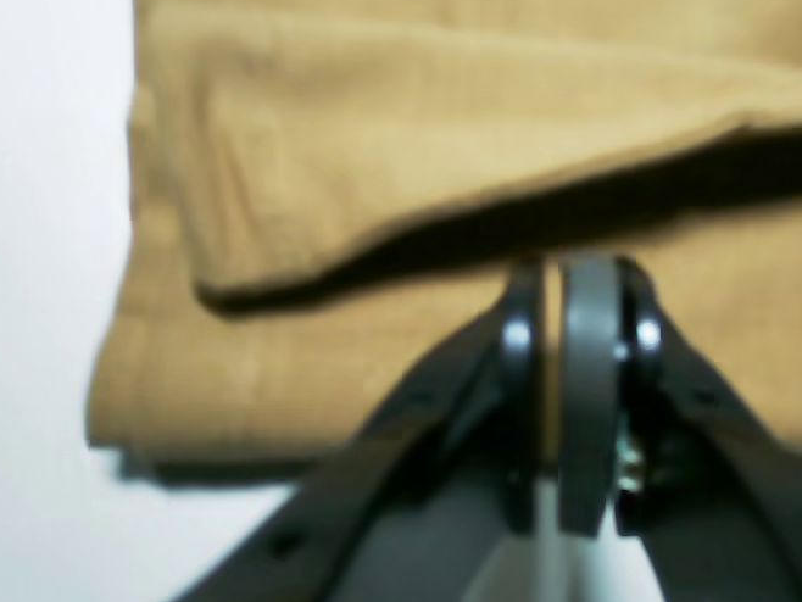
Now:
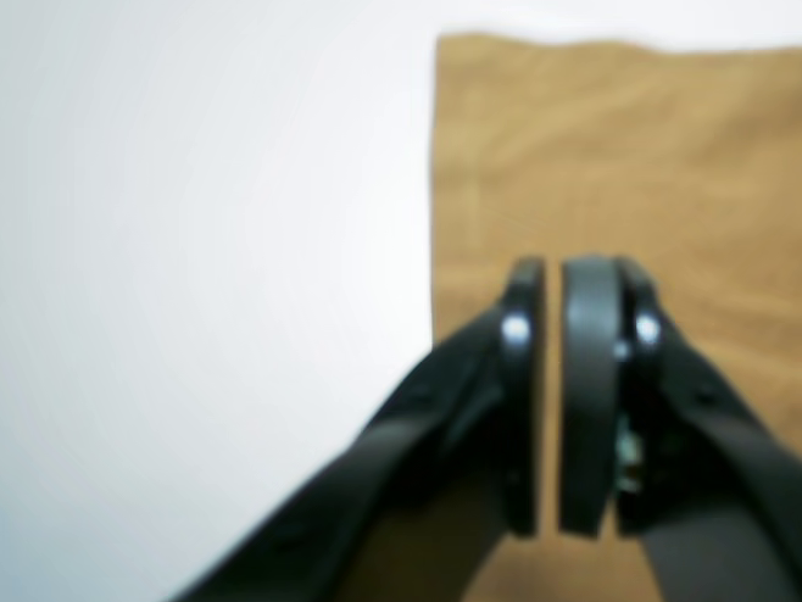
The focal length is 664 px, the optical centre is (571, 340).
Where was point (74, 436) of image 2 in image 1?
out of view
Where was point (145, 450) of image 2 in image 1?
out of view
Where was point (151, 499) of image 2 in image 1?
out of view
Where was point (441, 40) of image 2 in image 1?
out of view
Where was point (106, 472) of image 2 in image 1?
out of view
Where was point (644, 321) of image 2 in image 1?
on the gripper
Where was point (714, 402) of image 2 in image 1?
on the gripper
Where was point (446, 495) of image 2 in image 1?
on the gripper
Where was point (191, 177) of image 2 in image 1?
out of view
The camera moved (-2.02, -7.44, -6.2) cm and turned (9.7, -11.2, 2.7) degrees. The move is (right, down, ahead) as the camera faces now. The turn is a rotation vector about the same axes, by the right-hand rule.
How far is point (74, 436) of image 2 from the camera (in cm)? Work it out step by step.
Same point in image 1: out of view, so can't triangulate
Estimated depth ~ 23.3 cm
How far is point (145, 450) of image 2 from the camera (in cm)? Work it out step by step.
Same point in image 1: out of view, so can't triangulate
Estimated depth ~ 23.0 cm
